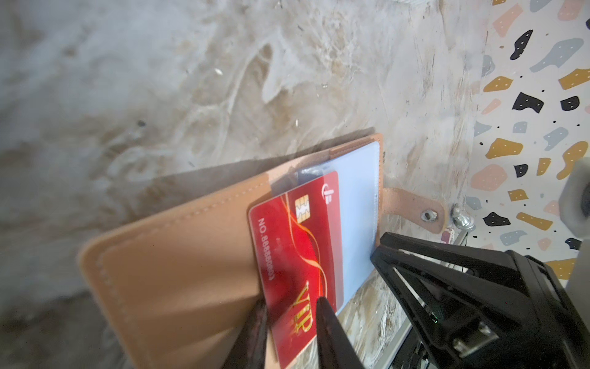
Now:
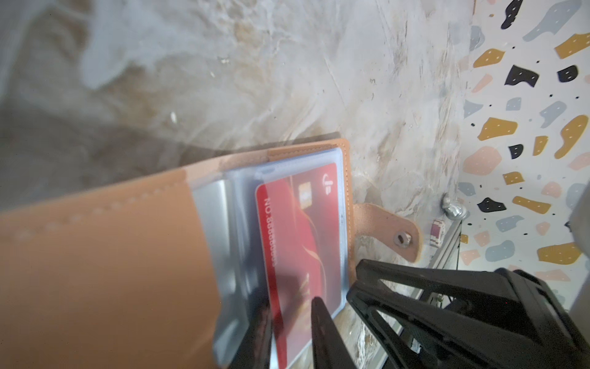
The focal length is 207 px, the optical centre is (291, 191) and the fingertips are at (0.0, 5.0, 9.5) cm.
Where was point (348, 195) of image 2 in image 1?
[380, 182]
